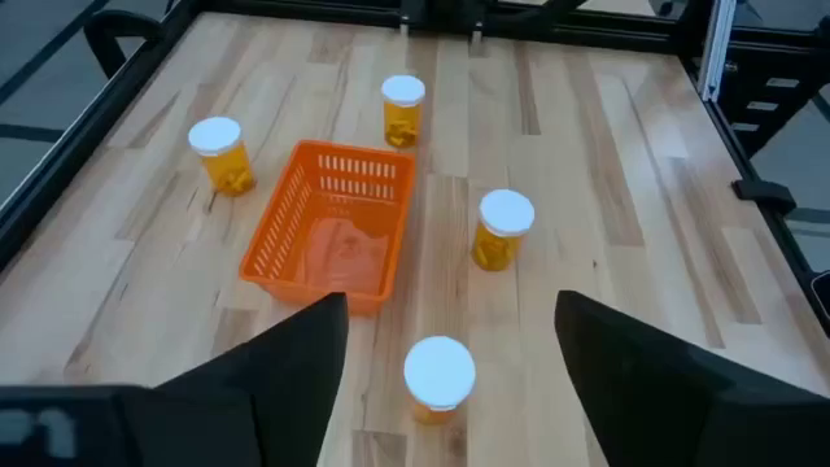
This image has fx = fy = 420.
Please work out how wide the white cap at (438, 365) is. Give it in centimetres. It measures about 4.5 centimeters.
